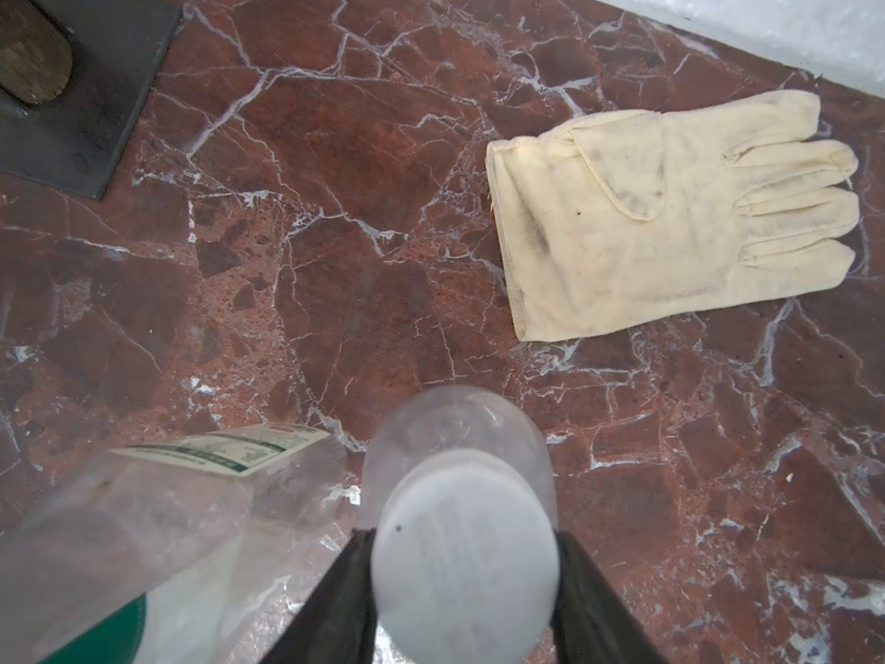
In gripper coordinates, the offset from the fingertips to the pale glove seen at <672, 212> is fourteen centimetres to the right, four centimetres up and twenty centimetres forward.
